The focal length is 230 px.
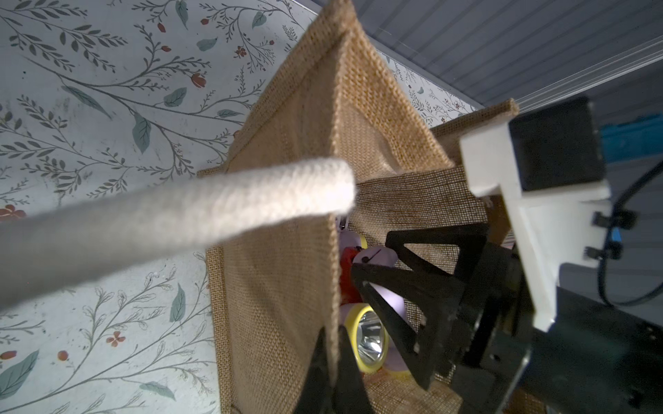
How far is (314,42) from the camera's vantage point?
0.262 ft

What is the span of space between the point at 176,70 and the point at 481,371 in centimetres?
37.5

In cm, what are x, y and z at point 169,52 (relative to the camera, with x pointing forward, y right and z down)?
(27.2, -18.9, -16.9)

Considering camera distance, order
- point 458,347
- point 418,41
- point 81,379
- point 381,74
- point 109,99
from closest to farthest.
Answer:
point 381,74 < point 458,347 < point 81,379 < point 109,99 < point 418,41

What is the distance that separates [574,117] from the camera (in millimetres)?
89

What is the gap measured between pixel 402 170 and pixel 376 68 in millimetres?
62

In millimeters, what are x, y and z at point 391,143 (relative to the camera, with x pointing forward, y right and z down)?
(119, 31, -30)

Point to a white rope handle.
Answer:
(180, 214)

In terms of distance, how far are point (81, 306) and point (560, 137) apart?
35.3 centimetres

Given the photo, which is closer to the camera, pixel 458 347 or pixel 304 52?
pixel 304 52

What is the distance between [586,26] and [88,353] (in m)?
0.899

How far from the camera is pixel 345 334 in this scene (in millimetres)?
87

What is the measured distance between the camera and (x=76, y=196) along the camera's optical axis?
0.705 ft

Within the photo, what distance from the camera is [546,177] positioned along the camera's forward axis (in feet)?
0.310

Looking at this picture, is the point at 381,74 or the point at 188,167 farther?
the point at 188,167

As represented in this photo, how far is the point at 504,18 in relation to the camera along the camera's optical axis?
17.77 inches

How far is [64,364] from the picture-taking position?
0.646 feet

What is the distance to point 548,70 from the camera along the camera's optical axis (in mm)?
574
